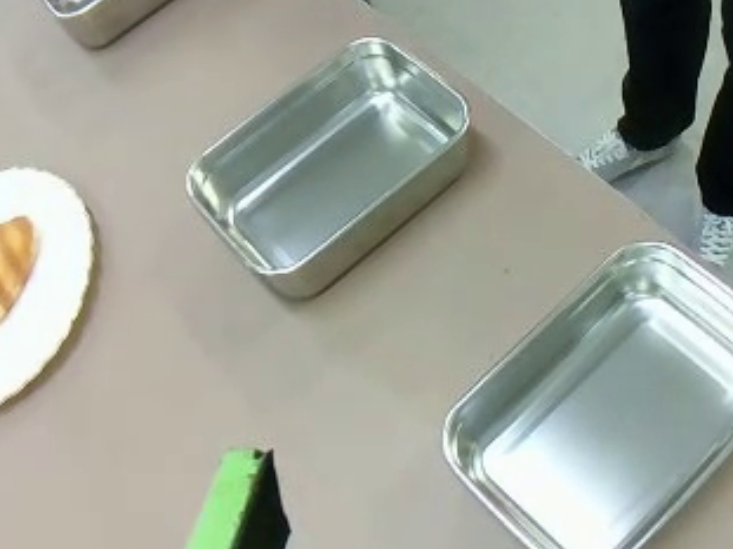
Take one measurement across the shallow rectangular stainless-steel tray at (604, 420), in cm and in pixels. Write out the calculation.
Real span ≈ 18.7 cm
Edges: (503, 521), (731, 293)
Span in pixels = √((731 - 503)² + (521 - 293)²) = 322 px
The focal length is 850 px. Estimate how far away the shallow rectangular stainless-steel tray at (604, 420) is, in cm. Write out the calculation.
Depth = focal length · real span / span in pixels = 850 · 18.7 / 322 = 49.4 cm
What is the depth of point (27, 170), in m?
0.656
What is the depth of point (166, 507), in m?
0.508
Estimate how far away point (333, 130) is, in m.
0.641
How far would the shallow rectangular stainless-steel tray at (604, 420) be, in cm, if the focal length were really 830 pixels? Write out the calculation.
Depth = focal length · real span / span in pixels = 830 · 18.7 / 322 = 48.2 cm
